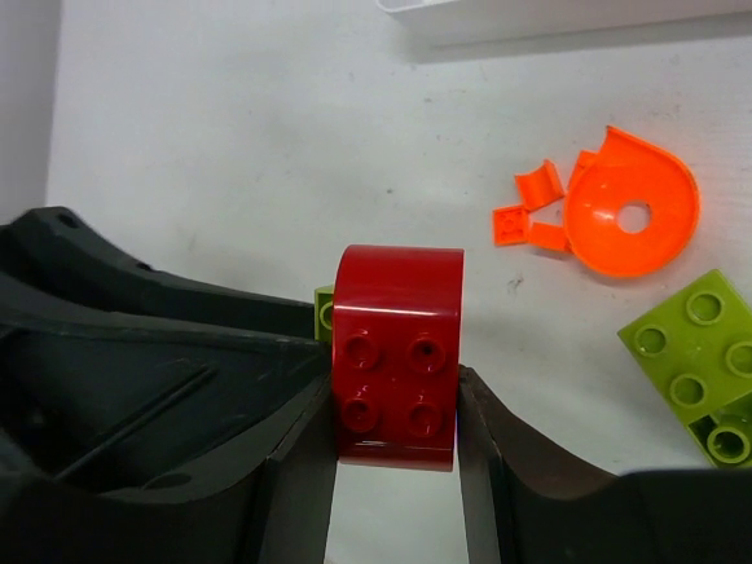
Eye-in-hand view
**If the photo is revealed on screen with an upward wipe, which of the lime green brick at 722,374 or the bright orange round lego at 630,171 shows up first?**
The lime green brick.

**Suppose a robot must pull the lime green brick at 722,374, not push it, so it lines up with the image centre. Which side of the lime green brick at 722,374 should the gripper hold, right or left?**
Left.

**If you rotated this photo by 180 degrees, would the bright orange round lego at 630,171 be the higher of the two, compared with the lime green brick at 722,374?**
No.

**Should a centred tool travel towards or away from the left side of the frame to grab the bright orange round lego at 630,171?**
Away from.

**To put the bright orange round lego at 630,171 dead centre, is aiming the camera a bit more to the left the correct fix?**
No.

